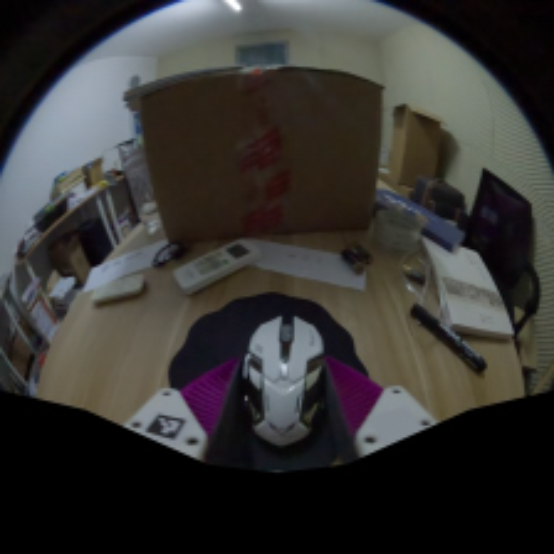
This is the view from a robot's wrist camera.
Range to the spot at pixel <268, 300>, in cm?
Looks like 27.5 centimeters.
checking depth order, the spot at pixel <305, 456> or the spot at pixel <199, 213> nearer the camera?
The spot at pixel <305, 456>, by the look of it.
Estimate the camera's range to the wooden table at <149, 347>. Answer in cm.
I'd estimate 22.1 centimeters.
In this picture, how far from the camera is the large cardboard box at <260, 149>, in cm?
Somewhere near 29.7 centimeters.
